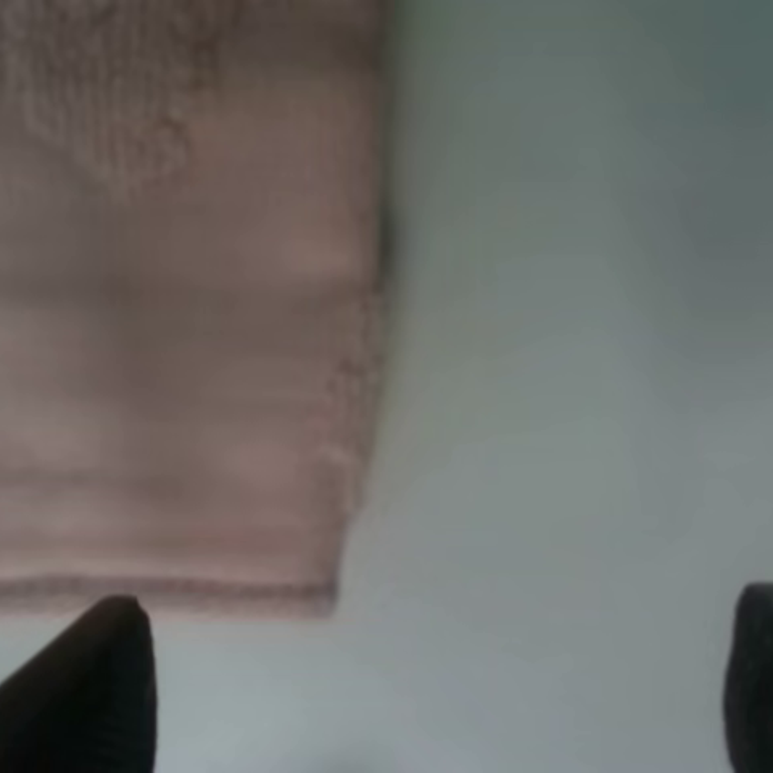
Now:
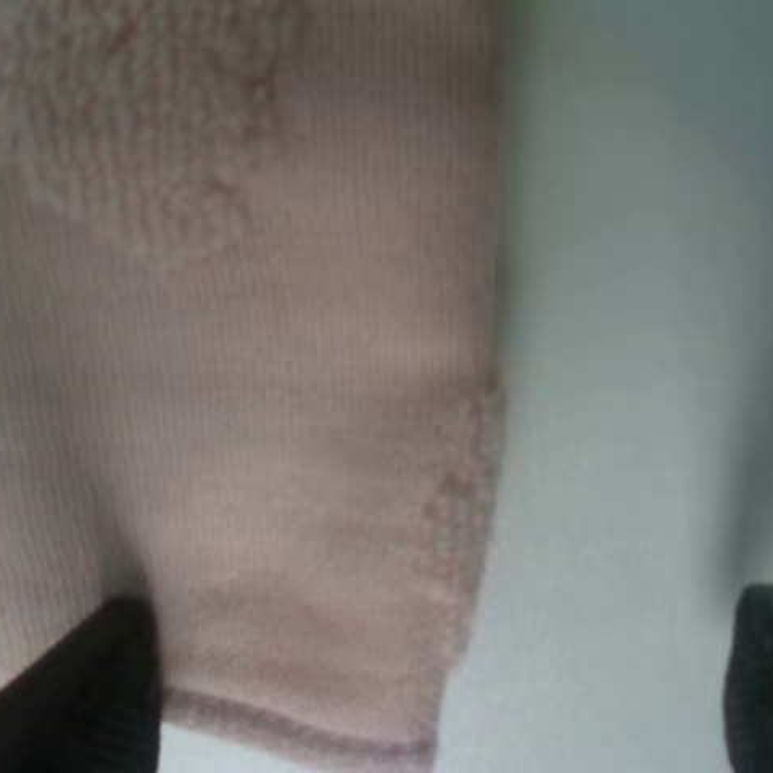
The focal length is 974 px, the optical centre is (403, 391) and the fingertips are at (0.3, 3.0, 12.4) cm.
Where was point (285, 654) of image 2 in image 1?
[212, 521]
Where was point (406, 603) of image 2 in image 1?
[313, 466]
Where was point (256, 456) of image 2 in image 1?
[192, 347]
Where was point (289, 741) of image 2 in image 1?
[217, 599]
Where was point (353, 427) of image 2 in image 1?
[269, 322]
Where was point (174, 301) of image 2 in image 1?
[132, 212]
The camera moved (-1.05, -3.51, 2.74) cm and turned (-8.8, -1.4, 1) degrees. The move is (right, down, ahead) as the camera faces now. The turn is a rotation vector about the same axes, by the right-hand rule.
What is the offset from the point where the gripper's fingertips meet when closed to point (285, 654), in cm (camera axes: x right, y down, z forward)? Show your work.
In image 1: (212, 521)
Lens distortion: small
Without the rotation = (212, 521) rotated by (8.8, 1.4, -1) degrees = (239, 373)
Disparity in y = 373 − 654 = -281 px
Pixels from centre = 373 − 391 = -18 px
Depth = (focal length × move down − pixels from centre × move ahead) ÷ disparity = (974 × (-3.51) − (-18) × 2.74) ÷ (-281) = (-3418.74 − (-49.32)) ÷ (-281) = -3369.42 ÷ (-281) = 12.0 cm
Right of the camera = (x − centre x) × depth ÷ focal length = (285 − 403) × 12.0 ÷ 974 = -1.5 cm
Down from the camera = (y − centre y) × depth ÷ focal length = (654 − 391) × 12.0 ÷ 974 = 3.2 cm
Offset = (right, down, depth) − fingertips = (-1.5, 3.2, 12.0) − (0.3, 3.0, 12.4) = (-1.8, 0.2, -0.4) cm
If I closed now, would that point be between the fingertips? yes
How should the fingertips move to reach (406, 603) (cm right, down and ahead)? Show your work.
In image 1: (313, 466)
Lens distortion: small
Without the rotation = (313, 466) rotated by (8.8, 1.4, -1) degrees = (337, 317)
Disparity in y = 317 − 603 = -286 px
Pixels from centre = 317 − 391 = -74 px
Depth = (focal length × move down − pixels from centre × move ahead) ÷ disparity = (974 × (-3.51) − (-74) × 2.74) ÷ (-286) = (-3418.74 − (-202.76)) ÷ (-286) = -3215.98 ÷ (-286) = 11.2 cm
Right of the camera = (x − centre x) × depth ÷ focal length = (406 − 403) × 11.2 ÷ 974 = 0.0 cm
Down from the camera = (y − centre y) × depth ÷ focal length = (603 − 391) × 11.2 ÷ 974 = 2.4 cm
Offset = (right, down, depth) − fingertips = (0.0, 2.4, 11.2) − (0.3, 3.0, 12.4) = (-0.3, -0.6, -1.2) cm
If I closed now, would that point be between the fingertips? yes
